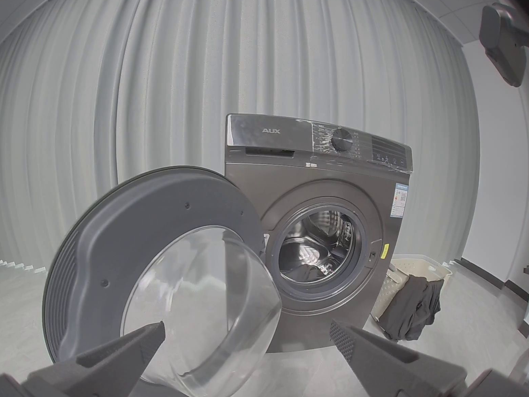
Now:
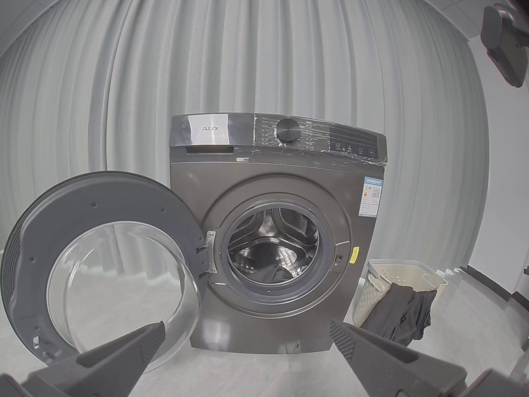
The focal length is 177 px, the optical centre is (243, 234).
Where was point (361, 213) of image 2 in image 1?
[392, 214]
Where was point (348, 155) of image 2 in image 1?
[386, 164]
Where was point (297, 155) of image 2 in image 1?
[347, 162]
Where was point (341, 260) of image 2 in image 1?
[374, 256]
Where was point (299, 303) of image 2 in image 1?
[336, 298]
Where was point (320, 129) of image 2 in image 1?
[365, 141]
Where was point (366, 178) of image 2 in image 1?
[397, 184]
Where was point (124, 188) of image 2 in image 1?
[215, 188]
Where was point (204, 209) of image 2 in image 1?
[262, 211]
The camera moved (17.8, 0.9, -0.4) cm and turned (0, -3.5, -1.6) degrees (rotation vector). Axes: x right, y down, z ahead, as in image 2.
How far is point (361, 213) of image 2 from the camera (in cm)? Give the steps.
In image 1: (392, 214)
Lens distortion: too large to triangulate
Depth ≈ 43.9 cm
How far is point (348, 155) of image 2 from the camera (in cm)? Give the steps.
In image 1: (386, 164)
Lens distortion: too large to triangulate
Depth ≈ 38.1 cm
